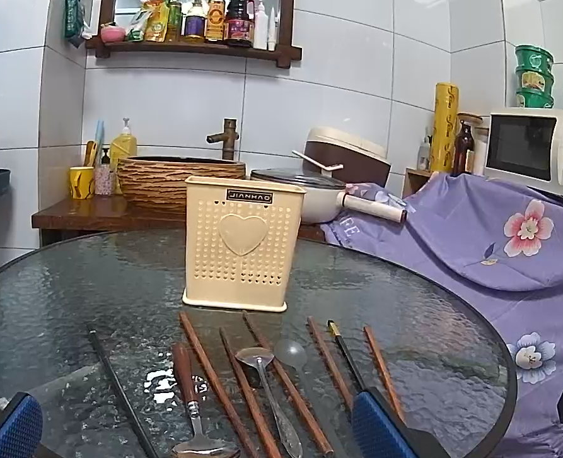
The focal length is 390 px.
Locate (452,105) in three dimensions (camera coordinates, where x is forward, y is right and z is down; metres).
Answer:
(1.355, 0.681, -0.490)

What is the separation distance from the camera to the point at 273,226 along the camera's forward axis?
46.3cm

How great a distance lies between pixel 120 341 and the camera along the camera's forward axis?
1.172 ft

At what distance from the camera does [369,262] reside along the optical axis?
80.8 cm

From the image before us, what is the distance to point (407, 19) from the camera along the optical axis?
1.444 meters

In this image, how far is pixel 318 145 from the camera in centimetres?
128.1

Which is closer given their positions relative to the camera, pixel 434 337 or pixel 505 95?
pixel 434 337

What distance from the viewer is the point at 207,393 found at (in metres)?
0.299

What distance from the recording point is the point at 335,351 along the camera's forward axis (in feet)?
1.348

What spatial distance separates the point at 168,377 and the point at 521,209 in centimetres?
100.6

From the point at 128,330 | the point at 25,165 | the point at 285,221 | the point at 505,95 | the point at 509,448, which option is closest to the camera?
the point at 128,330

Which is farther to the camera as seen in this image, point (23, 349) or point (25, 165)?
point (25, 165)

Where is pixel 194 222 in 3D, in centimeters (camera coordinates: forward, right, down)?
(45.0, -10.2, -0.8)

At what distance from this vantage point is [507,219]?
0.956m

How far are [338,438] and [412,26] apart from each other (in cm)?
167.2

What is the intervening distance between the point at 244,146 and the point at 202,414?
1247 mm

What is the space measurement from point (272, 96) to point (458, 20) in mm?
954

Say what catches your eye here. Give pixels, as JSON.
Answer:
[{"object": "round glass table", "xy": [418, 312]}]
